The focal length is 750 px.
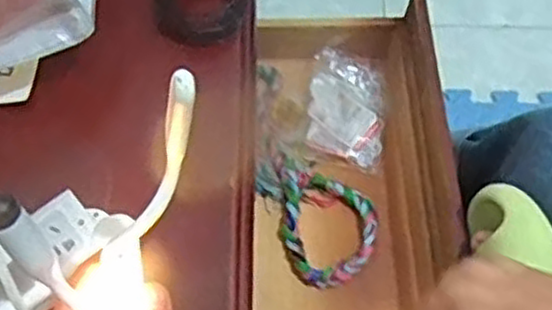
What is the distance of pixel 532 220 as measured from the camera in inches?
22.92

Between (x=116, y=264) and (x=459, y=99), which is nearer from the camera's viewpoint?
(x=116, y=264)

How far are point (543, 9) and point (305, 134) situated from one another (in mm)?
640

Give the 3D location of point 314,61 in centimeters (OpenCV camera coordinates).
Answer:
(4.1, -10.1, 81.3)

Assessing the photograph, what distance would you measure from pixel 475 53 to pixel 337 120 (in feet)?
1.56

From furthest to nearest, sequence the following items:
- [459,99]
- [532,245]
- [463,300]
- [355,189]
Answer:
1. [459,99]
2. [355,189]
3. [532,245]
4. [463,300]

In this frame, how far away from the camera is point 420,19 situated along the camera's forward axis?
75.4 centimetres

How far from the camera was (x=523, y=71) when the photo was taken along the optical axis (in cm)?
118.6

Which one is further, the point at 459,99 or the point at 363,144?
the point at 459,99

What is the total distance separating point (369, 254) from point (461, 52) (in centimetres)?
56.7

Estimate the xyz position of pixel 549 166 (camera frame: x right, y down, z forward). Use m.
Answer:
(0.213, 0.009, 0.594)

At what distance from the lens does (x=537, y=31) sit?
4.006ft

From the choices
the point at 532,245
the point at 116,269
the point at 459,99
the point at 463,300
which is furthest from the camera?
the point at 459,99

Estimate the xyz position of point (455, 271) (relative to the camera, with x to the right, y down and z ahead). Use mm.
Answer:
(112, 73, 473)

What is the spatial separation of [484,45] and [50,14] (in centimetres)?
82.1

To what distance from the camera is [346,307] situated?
2.304ft

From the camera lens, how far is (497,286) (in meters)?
0.45

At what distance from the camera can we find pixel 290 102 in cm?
79.8

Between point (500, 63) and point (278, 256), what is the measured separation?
0.62m

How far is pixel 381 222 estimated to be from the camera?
29.00 inches

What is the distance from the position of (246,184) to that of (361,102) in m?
0.27

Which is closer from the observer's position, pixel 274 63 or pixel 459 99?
pixel 274 63

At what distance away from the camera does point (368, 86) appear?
813mm
